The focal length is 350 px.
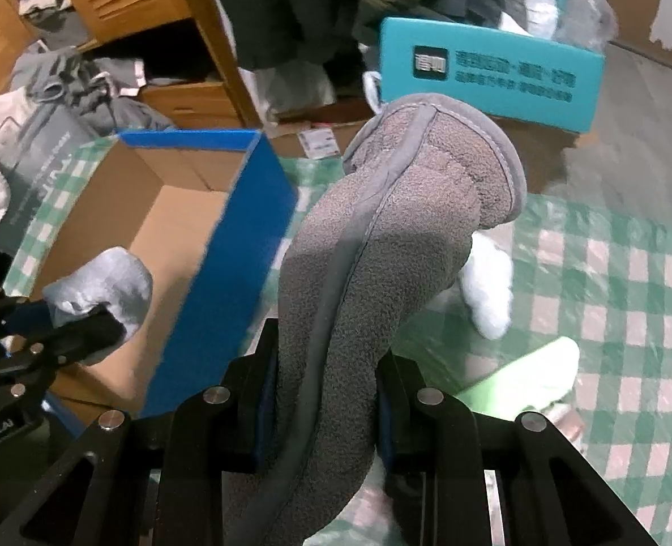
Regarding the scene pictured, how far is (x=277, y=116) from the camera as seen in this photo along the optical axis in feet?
2.603

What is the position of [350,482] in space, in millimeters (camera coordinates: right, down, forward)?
(5, 59, 86)

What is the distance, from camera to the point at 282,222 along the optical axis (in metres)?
0.353

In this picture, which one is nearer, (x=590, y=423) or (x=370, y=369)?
(x=370, y=369)

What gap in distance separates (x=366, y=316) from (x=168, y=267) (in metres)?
0.364

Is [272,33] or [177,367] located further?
[272,33]

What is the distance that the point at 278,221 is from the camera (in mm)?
346

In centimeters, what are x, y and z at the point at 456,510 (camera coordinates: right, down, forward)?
(2.1, 4.1, 4.7)

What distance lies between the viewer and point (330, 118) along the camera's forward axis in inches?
29.75

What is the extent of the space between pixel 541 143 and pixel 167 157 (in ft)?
1.905

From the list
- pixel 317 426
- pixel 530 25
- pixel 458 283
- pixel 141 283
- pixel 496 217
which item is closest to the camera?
pixel 317 426

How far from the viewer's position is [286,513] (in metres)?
0.081

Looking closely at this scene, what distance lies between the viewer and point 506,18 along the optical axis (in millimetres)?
359

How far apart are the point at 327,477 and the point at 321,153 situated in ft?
2.439

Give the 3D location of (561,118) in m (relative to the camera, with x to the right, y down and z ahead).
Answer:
(0.350, -0.225, 0.414)

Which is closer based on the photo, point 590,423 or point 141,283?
point 141,283

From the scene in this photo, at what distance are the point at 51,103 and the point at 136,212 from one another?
1.323ft

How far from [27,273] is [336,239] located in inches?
25.36

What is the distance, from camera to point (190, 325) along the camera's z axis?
24.0 centimetres

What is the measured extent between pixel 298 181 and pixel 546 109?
15.18 inches

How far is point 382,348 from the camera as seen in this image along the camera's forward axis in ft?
0.304

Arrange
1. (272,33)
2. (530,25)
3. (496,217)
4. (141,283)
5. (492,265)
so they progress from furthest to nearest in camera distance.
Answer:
(272,33) > (530,25) > (492,265) > (141,283) > (496,217)

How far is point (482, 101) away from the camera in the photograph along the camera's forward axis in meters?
0.439
